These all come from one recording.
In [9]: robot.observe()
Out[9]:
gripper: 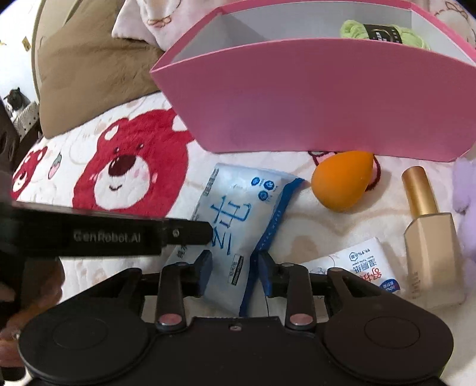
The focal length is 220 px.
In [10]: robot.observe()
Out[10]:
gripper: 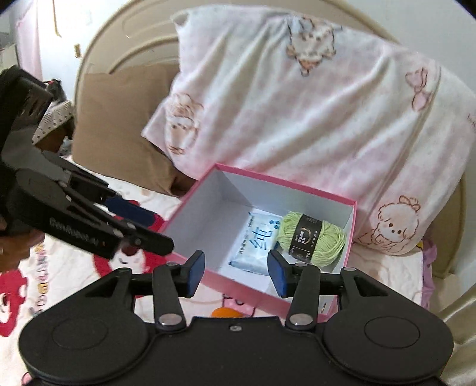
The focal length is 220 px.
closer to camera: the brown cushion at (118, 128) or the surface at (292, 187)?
the surface at (292, 187)
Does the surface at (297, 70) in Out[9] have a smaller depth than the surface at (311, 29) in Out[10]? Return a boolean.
true
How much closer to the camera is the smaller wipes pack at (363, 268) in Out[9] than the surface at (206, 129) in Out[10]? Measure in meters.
0.291 m
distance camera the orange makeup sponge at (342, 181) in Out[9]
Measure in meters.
0.137 m
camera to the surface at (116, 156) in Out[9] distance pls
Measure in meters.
0.286 m
